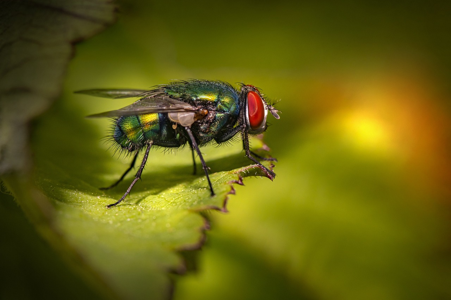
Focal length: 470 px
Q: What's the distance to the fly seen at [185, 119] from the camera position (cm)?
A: 2.7 centimetres
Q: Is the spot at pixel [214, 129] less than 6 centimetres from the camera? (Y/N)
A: Y
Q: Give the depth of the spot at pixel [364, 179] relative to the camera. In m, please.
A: 0.025 metres
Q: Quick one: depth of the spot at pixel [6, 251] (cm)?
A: 1.9 centimetres
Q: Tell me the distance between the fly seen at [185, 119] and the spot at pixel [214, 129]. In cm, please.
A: 0.2 centimetres
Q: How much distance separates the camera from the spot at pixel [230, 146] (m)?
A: 0.030 metres
